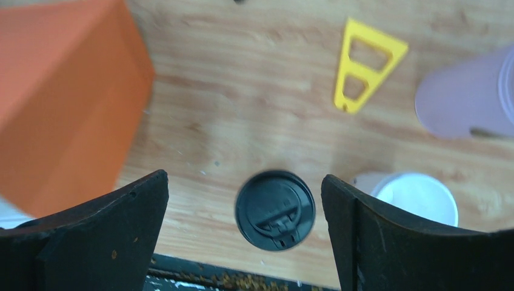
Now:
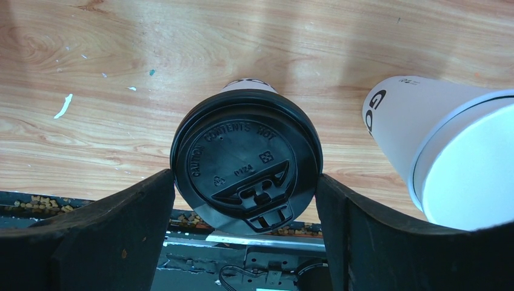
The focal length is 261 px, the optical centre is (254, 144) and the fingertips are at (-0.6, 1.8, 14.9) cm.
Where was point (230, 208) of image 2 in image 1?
[265, 233]
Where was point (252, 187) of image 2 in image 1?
[277, 220]
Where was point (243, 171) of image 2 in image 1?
[273, 209]
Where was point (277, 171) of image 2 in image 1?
[291, 212]
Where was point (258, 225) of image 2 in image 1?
[279, 244]
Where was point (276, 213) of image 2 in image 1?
[289, 237]
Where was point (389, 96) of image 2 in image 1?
[357, 181]
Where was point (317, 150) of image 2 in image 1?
[312, 202]
